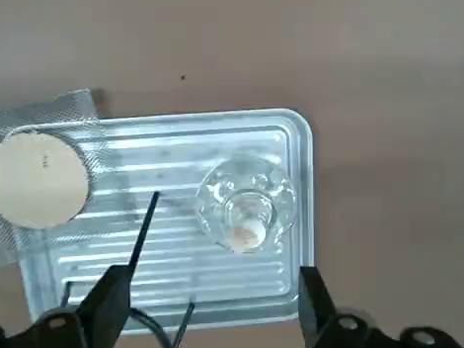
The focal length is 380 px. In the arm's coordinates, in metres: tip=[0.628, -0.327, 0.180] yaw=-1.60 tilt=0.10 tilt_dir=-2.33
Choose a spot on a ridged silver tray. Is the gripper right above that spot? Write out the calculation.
Ridged silver tray: at (165, 154)
Where the gripper would land: (213, 173)
Error right in the image ≈ -0.041 m
Error up in the image ≈ 0.017 m
Image right, in the arm's axes = (cos(yaw), sin(yaw)) = (cos(-1.60), sin(-1.60)) = (-0.029, -1.000)
Image up, in the arm's axes = (-sin(yaw), cos(yaw)) = (1.000, -0.029)
Move = error right × image right + error up × image up = -0.041 × (-0.029, -1.000) + 0.017 × (1.000, -0.029) = (0.018, 0.041) m
Target = tip + move = (0.628, -0.327) + (0.018, 0.041) = (0.646, -0.286) m
Distance to move = √(0.018² + 0.041²) = 0.045 m
Lined up (within 0.02 m)? 0.045 ≥ 0.02, so no
